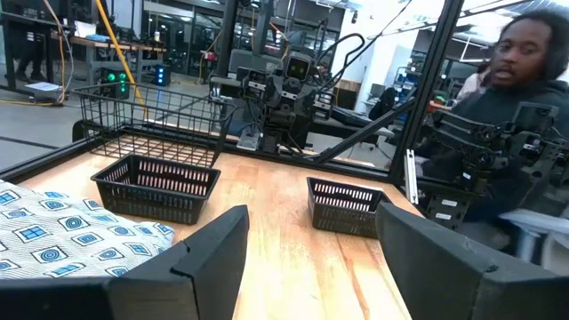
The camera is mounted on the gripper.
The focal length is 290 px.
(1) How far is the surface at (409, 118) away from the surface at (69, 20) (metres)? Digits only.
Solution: 4.560
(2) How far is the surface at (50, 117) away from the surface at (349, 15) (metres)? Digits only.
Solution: 3.993
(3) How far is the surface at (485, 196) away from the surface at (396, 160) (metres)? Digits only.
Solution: 0.298
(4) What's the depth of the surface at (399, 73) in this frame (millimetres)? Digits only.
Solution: 3953
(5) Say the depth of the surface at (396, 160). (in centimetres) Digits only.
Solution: 78.9
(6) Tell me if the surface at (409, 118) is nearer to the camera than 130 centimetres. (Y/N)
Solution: Y
